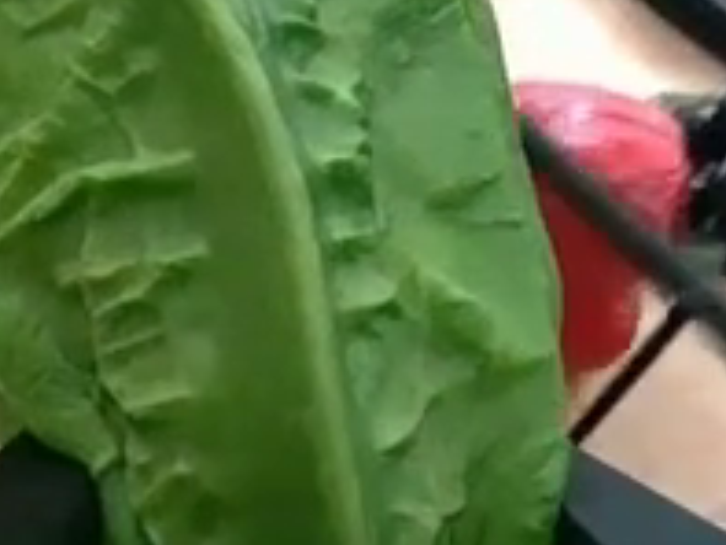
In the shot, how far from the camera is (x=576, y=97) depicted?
313 millimetres

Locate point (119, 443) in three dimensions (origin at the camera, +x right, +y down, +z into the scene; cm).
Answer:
(-1.6, 1.1, 7.9)

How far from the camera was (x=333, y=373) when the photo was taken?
0.243ft

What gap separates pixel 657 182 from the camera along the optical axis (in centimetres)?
29.3

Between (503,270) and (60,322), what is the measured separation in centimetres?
3.1

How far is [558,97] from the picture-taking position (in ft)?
1.020

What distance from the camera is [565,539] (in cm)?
8.3

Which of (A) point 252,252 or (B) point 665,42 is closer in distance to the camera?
(A) point 252,252

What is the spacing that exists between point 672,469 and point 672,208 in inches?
2.68

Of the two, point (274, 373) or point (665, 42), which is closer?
point (274, 373)

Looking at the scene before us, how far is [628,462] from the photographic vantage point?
0.309 m

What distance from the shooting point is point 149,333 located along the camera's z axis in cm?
7.7

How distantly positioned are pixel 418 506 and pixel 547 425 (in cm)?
1.2

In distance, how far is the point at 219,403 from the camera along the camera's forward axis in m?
0.075

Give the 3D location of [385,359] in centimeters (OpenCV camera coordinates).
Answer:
(0.1, 0.6, 7.8)

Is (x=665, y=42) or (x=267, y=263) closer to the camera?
(x=267, y=263)

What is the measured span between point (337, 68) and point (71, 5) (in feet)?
0.060

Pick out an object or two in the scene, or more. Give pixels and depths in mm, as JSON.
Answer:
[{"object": "red pepper", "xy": [595, 300], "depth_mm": 304}]
